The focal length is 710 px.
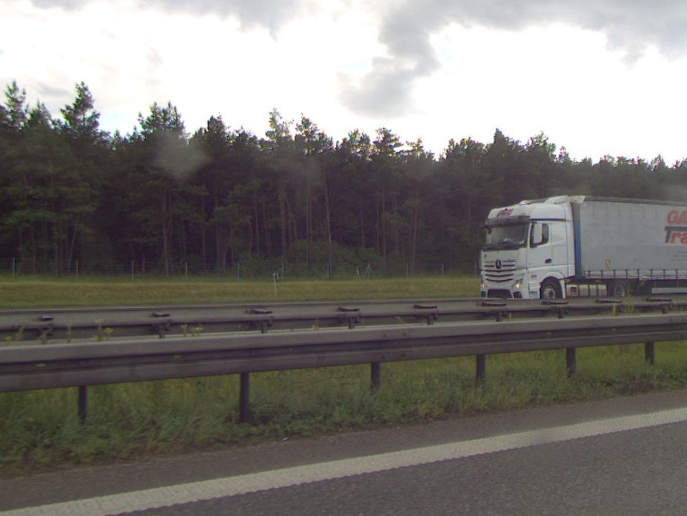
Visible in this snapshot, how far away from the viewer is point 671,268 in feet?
94.7

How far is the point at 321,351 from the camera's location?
245 inches

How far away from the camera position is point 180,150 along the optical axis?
50406 mm

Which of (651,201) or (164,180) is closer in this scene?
(651,201)

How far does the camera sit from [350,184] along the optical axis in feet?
189

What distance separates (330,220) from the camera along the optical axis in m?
70.2

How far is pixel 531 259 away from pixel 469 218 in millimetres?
35705

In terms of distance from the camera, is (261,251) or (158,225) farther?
(261,251)

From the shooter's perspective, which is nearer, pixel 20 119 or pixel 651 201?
pixel 651 201

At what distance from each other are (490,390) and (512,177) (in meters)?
60.5

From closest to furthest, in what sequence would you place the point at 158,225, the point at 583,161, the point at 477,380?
1. the point at 477,380
2. the point at 158,225
3. the point at 583,161

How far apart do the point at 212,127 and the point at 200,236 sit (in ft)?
28.1

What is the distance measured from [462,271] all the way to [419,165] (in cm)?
931

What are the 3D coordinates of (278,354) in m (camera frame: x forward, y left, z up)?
(6.04, 0.55, -0.77)

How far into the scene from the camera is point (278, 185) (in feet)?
178

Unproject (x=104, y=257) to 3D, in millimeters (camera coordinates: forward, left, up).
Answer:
(49953, 16716, 58)

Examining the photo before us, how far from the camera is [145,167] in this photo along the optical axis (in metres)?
47.6

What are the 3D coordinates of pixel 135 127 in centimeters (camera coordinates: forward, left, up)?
(5476, 1601, 970)

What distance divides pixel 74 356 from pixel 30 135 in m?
46.8

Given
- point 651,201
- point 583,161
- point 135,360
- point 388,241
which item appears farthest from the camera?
point 583,161

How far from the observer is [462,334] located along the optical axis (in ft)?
23.2

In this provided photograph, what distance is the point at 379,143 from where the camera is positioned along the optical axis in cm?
5874

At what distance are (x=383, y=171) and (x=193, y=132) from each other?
51.4 feet
